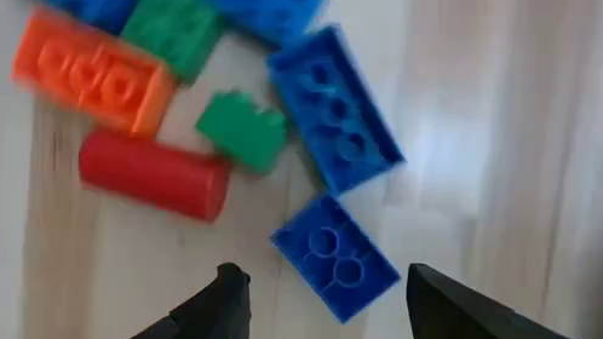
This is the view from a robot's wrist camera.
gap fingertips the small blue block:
2 inches
